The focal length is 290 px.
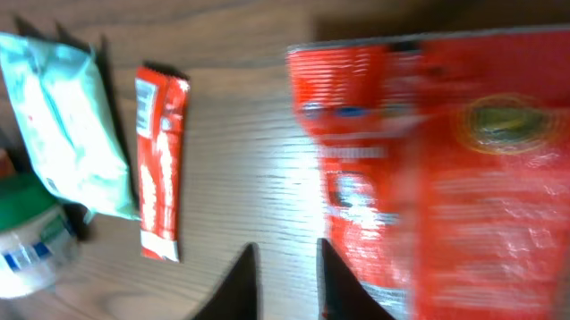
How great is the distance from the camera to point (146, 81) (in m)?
0.167

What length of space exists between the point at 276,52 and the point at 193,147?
8.1cm

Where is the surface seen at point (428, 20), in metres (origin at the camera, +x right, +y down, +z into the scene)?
(0.057, -0.056, 0.115)

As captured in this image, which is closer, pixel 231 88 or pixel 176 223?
pixel 231 88

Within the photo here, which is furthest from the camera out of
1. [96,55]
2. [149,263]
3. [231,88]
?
[149,263]

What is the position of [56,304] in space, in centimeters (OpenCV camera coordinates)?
(-29.1, 18.4, 36.4)

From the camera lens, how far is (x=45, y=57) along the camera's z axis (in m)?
0.174

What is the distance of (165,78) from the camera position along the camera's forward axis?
164 millimetres

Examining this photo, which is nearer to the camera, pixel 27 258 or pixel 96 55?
pixel 96 55

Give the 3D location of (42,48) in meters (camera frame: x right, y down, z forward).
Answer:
(-0.151, -0.069, 0.177)

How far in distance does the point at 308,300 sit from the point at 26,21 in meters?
0.267

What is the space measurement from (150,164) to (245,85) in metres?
0.088

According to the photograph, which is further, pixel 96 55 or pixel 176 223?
pixel 176 223

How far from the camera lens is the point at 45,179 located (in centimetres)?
21.3

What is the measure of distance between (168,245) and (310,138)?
0.495 ft

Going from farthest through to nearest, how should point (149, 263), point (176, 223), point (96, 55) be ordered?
point (149, 263)
point (176, 223)
point (96, 55)

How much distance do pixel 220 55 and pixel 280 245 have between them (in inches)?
4.82

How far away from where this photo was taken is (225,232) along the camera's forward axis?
20.5 cm

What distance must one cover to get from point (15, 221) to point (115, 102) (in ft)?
0.409

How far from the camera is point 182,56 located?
15.9 centimetres

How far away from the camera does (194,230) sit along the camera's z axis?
0.216 m

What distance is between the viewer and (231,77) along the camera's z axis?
0.506ft

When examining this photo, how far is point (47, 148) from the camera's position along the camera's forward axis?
197mm
